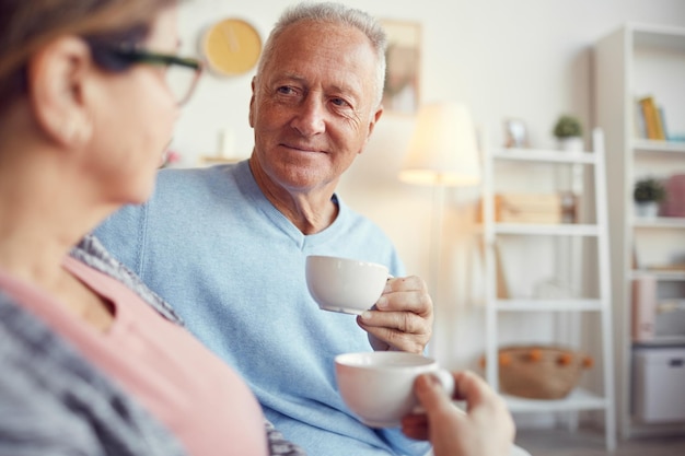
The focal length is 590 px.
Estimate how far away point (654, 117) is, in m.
3.436
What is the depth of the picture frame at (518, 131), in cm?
345.7
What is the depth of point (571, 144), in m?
3.314
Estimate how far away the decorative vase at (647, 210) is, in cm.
339.8
